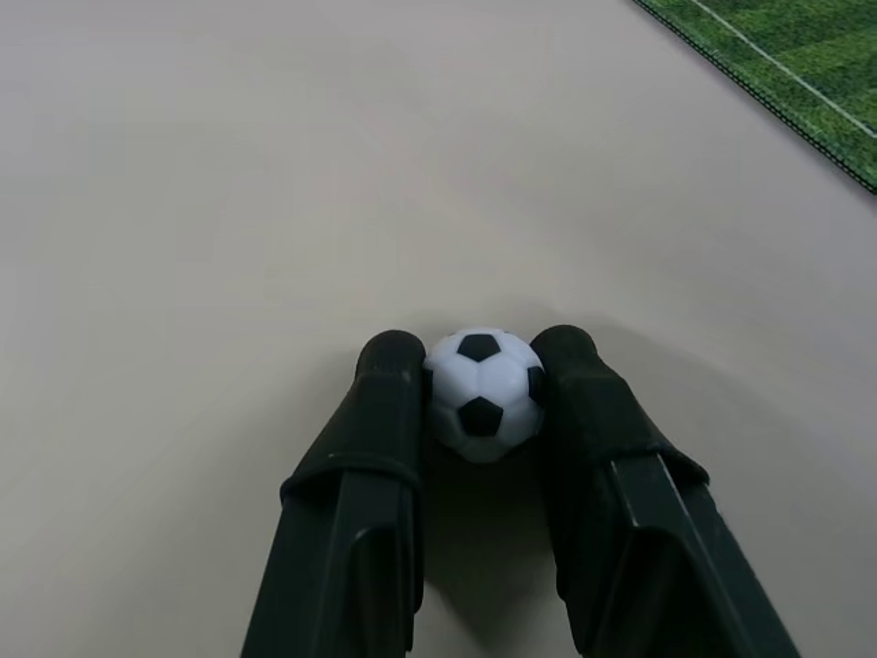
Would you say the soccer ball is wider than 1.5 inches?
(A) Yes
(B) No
(B) No
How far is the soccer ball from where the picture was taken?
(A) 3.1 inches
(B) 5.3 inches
(A) 3.1 inches
